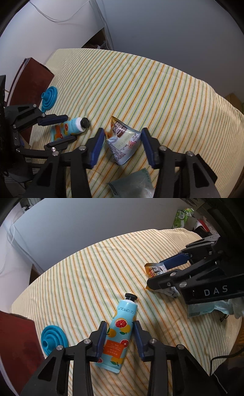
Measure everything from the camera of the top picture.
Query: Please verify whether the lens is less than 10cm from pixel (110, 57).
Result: no
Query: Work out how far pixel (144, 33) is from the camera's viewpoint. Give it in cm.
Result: 38.7cm or so.
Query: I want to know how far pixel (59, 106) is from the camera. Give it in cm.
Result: Around 15.5cm.
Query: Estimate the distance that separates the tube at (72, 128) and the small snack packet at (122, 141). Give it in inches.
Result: Straight line: 3.1in.
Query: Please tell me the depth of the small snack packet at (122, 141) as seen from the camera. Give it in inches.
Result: About 3.9in.
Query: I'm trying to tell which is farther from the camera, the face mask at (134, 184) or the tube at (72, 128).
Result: The tube, it's more distant.
